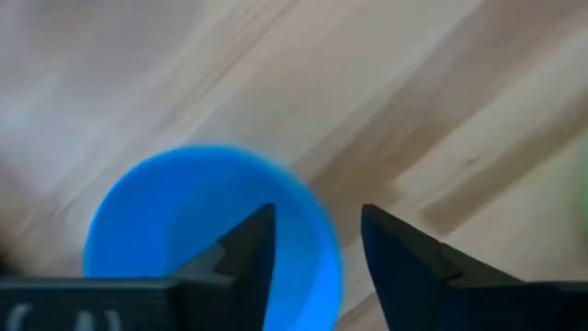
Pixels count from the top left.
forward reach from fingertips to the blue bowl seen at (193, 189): 0.06 m.
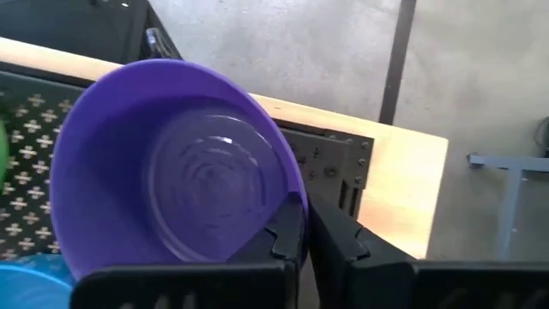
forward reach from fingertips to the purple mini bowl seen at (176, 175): 0.04 m.
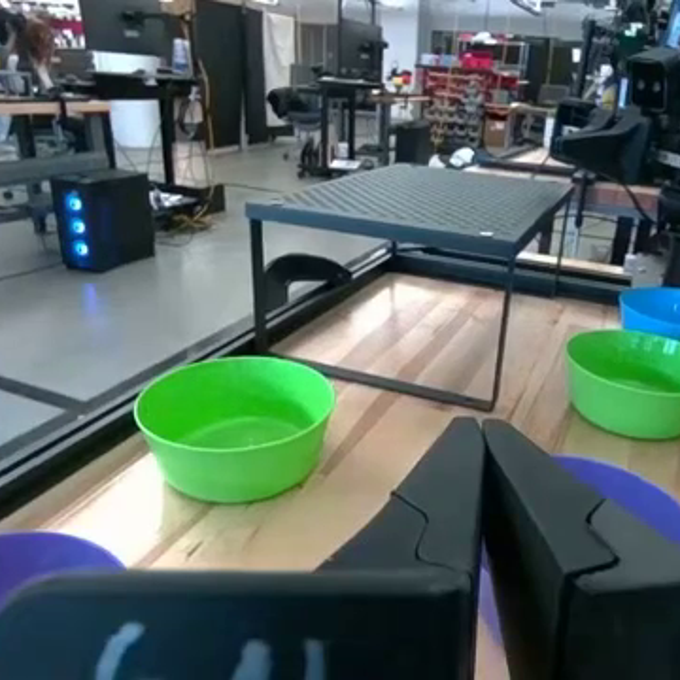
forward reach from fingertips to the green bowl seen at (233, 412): 0.29 m.
